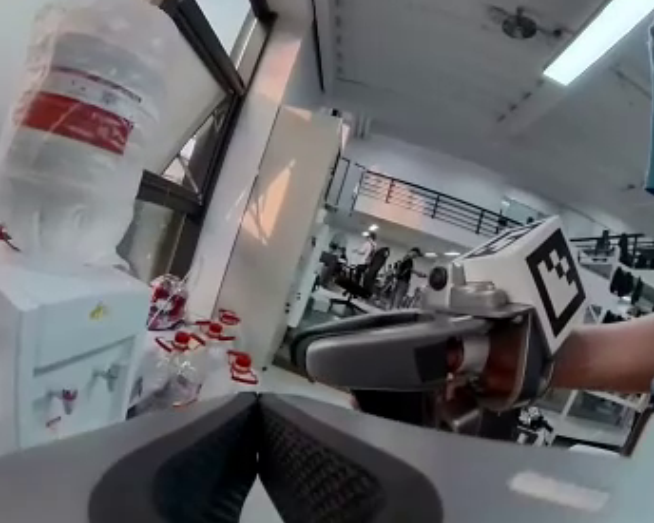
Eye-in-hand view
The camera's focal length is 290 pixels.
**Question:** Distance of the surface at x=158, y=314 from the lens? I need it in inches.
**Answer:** Somewhere near 48.5 in.

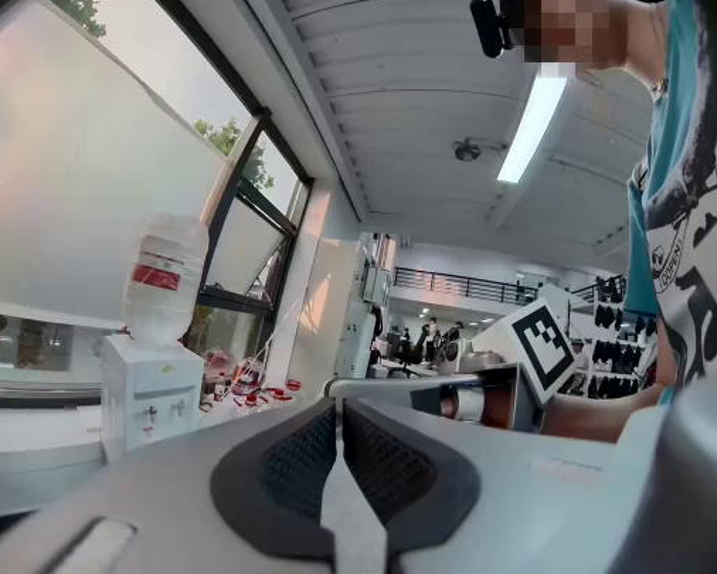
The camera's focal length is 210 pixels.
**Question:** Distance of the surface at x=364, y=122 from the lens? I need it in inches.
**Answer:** Somewhere near 69.0 in.

